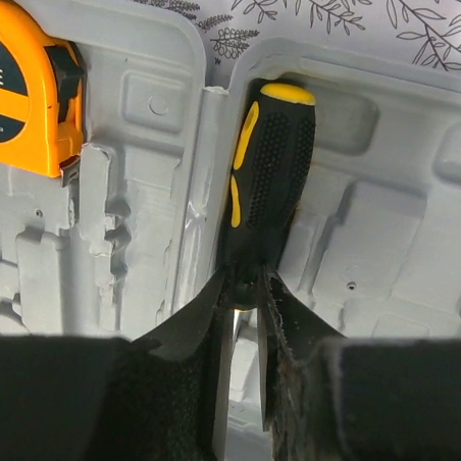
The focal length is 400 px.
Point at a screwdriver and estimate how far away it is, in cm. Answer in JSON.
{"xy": [272, 155], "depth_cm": 12.2}
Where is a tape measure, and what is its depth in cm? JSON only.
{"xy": [1, 84], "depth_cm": 13.7}
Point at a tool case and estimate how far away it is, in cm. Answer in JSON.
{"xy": [429, 232], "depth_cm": 13.8}
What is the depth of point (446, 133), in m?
0.123
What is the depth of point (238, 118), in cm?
12.6
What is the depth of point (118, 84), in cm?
14.8
